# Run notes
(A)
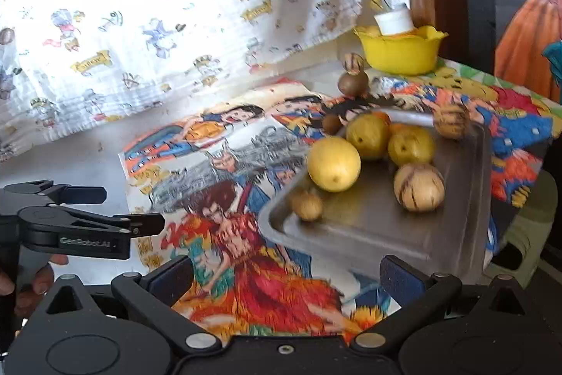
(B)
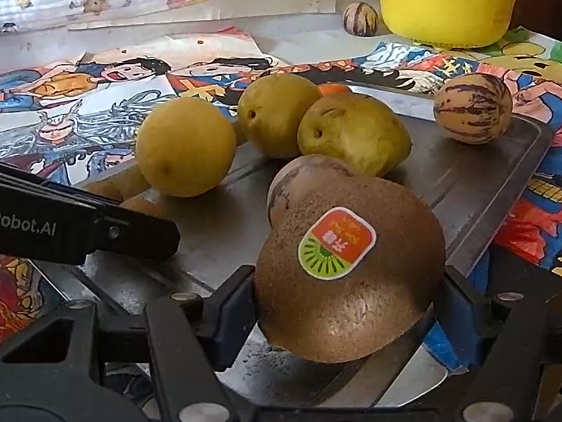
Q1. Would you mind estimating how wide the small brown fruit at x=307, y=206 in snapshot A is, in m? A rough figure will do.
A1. About 0.03 meters

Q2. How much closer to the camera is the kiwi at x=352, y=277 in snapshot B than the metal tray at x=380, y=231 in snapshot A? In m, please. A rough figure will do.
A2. 0.14 meters

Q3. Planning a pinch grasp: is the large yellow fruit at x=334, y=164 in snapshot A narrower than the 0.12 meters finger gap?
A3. Yep

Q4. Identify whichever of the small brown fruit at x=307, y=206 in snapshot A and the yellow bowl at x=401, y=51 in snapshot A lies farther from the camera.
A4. The yellow bowl

